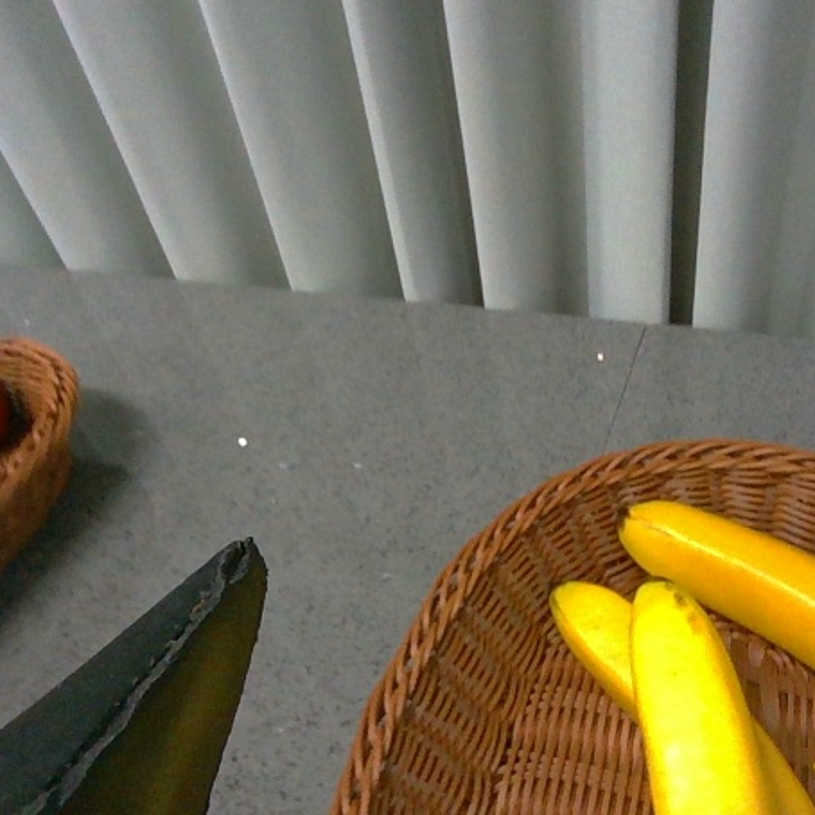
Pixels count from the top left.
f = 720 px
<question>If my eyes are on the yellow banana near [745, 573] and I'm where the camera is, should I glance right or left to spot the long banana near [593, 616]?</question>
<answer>left</answer>
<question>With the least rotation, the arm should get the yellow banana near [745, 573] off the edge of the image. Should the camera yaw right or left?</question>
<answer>left</answer>
